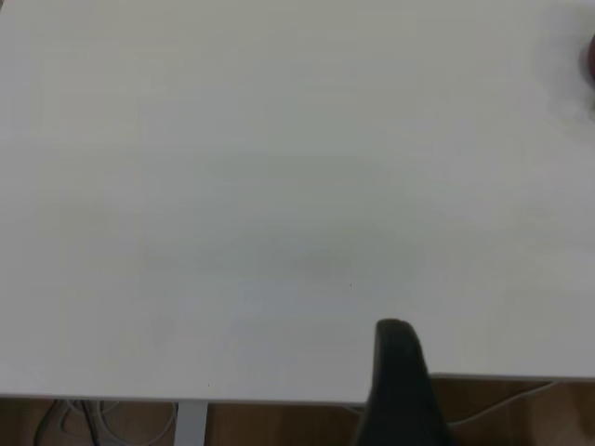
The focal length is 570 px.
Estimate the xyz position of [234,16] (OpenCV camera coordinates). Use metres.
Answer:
(-0.073, -0.228, 0.610)

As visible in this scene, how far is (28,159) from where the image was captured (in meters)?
0.537

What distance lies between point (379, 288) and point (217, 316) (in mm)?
139

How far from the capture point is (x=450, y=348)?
0.465 metres

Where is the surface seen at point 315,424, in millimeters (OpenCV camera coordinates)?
(27, 444, 1304)

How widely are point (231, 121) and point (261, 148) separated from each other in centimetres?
4.3

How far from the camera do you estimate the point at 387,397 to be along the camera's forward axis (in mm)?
100

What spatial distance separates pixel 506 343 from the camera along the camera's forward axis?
46.7 cm

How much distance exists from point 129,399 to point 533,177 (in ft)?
1.317

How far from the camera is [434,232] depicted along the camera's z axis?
50.7cm

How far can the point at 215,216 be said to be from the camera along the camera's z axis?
0.513 meters

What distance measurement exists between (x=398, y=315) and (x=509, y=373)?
9.7 cm

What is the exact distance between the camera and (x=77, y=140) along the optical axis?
1.789 ft

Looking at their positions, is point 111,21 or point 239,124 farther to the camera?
point 111,21

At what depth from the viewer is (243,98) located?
566 millimetres

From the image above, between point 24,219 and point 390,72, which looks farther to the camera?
point 390,72

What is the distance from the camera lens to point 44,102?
0.563 metres

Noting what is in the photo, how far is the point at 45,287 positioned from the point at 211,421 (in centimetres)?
91.5

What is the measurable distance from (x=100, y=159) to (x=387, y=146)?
0.270 metres

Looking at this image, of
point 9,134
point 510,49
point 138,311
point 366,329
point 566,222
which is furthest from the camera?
point 510,49

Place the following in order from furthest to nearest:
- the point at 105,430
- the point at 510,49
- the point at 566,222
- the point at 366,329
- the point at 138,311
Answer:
the point at 105,430 > the point at 510,49 > the point at 566,222 > the point at 138,311 > the point at 366,329

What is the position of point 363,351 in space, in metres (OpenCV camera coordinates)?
(0.011, 0.023, 0.109)

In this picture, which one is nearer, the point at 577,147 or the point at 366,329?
the point at 366,329
